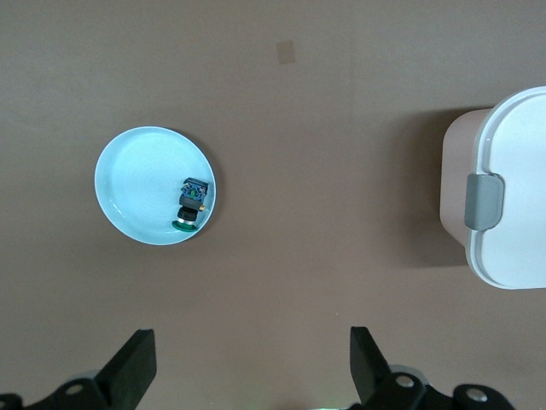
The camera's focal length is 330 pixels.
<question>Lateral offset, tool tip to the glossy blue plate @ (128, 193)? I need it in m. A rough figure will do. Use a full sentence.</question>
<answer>Seen from the wrist camera, the glossy blue plate @ (128, 193) is offset from the fingertips by 0.22 m to the left.</answer>
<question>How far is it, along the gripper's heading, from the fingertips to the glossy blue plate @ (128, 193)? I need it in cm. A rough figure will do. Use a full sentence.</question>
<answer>The forward offset of the glossy blue plate @ (128, 193) from the gripper's fingertips along the gripper's axis is 36 cm.</answer>
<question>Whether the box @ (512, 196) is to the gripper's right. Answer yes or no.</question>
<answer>yes</answer>
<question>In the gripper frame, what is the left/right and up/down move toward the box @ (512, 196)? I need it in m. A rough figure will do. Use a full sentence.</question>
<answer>To center the box @ (512, 196) on the tool axis, the gripper moves 0.27 m to the right and 0.06 m up.</answer>
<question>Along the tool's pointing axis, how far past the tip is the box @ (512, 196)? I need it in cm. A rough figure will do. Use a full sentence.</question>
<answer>The along-axis distance from the fingertips to the box @ (512, 196) works out to 21 cm.</answer>
